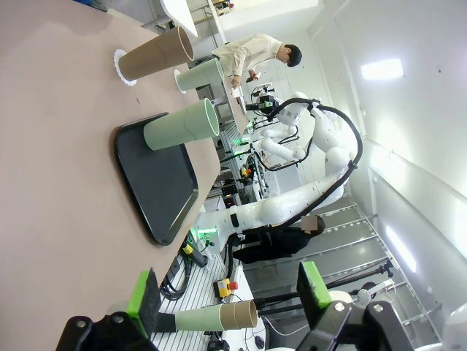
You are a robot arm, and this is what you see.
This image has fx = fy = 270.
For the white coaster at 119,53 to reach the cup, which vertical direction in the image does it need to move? down
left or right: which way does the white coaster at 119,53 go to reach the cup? right
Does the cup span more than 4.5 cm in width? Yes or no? yes
